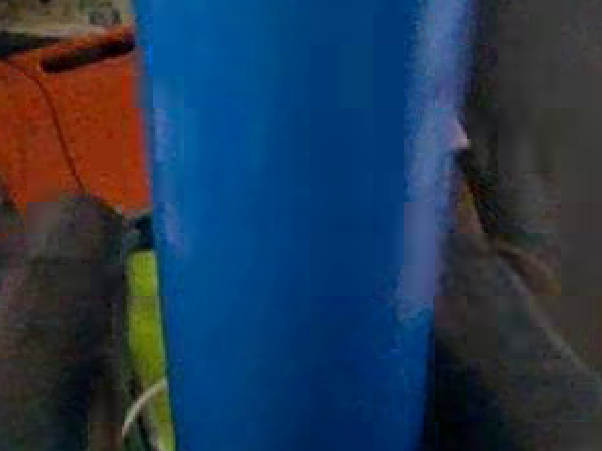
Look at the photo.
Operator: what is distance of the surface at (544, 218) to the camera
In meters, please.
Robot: 0.978 meters
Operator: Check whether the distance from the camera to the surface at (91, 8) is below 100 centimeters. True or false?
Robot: True
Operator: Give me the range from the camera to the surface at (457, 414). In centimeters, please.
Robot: 6.7 centimeters
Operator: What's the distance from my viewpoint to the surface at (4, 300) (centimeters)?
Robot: 7.2 centimeters
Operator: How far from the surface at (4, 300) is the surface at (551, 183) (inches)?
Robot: 36.4 inches
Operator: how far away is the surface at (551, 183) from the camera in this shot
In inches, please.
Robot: 37.1 inches
